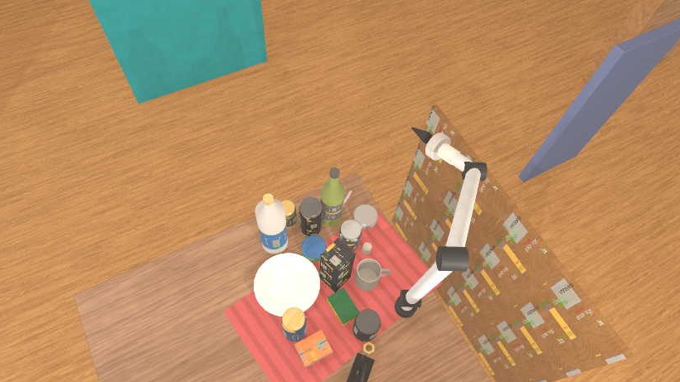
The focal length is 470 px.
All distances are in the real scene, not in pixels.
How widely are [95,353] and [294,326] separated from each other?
60.4 centimetres

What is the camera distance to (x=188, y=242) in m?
2.344

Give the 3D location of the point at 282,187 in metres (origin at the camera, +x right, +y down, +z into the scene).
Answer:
(-0.307, -0.017, 2.527)

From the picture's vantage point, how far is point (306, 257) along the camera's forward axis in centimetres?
156.5

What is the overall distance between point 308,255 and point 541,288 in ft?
2.494

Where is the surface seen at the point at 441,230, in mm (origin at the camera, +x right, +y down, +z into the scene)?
(428, 169, 1989)

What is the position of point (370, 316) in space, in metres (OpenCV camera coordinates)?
(0.089, 0.373, 1.397)

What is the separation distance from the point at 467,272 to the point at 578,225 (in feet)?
3.183

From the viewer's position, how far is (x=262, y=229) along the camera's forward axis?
143.6 centimetres

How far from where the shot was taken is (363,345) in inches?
56.96

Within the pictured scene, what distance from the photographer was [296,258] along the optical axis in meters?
1.575

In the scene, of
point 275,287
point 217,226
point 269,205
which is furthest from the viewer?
point 217,226

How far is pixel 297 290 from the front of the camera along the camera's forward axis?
153.0 cm

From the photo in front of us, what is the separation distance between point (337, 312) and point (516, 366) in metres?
0.873

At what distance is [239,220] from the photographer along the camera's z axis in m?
2.417

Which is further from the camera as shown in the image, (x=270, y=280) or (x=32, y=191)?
(x=32, y=191)

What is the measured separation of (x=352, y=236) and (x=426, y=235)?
72.6 centimetres

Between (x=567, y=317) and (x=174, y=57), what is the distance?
2270 millimetres

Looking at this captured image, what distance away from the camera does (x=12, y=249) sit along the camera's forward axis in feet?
7.469

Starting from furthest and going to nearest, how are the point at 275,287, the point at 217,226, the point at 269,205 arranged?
the point at 217,226
the point at 275,287
the point at 269,205

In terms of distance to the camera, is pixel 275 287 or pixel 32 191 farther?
pixel 32 191

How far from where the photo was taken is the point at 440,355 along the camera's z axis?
1459mm
